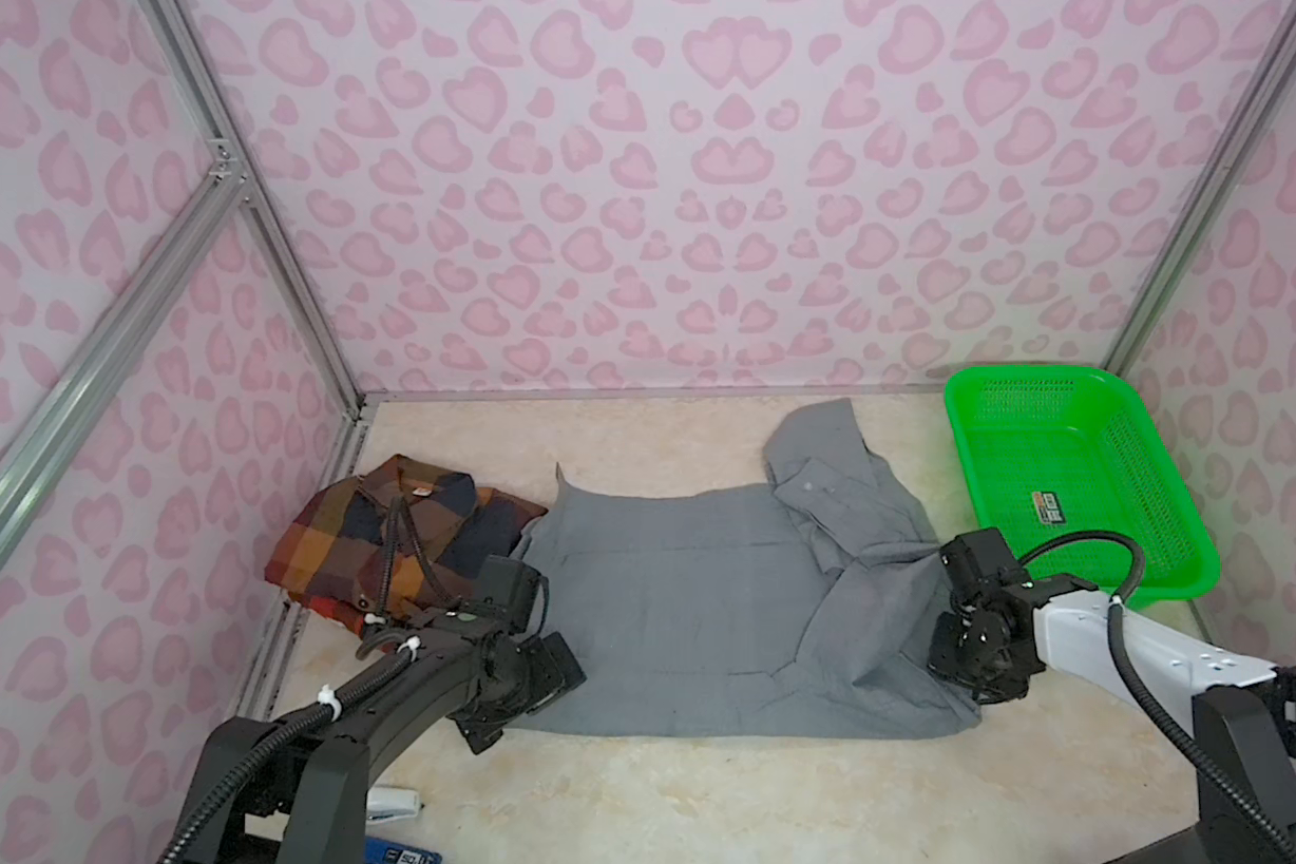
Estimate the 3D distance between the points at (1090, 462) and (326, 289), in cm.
111.8
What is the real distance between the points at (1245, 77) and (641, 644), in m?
0.959
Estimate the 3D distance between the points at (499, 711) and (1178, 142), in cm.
102.8
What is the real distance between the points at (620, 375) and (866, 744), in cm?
65.8
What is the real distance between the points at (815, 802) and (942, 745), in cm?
15.9
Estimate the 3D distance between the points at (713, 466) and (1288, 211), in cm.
75.1
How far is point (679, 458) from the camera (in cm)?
115.6
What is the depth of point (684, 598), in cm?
99.8
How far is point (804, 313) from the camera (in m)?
1.153
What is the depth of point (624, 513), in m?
1.084
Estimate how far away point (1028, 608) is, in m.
0.656
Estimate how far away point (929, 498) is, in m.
1.100
